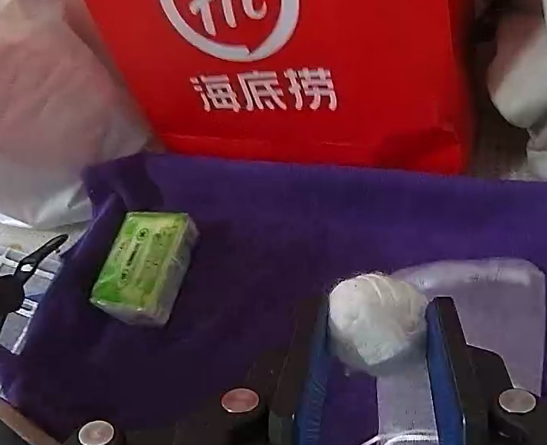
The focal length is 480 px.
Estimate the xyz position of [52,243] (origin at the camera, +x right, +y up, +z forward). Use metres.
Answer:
(-0.189, -0.020, 0.372)

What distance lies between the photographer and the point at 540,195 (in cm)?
23.1

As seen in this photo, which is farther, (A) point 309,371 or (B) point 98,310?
(B) point 98,310

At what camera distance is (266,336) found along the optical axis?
26.8cm

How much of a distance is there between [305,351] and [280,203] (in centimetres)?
21.9

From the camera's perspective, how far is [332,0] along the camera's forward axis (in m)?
0.210

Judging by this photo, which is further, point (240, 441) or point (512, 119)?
point (512, 119)

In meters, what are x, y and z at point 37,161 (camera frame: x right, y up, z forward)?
(-0.181, 0.042, 0.328)

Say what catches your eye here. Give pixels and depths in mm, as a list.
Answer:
- white soft ball [377,321]: 119 mm
- purple towel [369,220]: 286 mm
- sheer drawstring pouch [493,305]: 226 mm
- green tissue pack [146,266]: 298 mm

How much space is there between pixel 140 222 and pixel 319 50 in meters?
0.170

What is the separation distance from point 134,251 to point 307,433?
9.89 inches

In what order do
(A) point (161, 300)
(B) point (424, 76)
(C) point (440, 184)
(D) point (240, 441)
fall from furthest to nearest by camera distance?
(A) point (161, 300), (C) point (440, 184), (B) point (424, 76), (D) point (240, 441)

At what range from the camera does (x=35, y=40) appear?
1.011 feet

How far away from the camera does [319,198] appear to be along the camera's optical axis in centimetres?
29.8

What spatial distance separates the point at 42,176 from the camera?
339 millimetres

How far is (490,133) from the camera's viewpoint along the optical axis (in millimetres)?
304

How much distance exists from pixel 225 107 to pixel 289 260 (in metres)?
0.104

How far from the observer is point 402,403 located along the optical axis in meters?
0.213
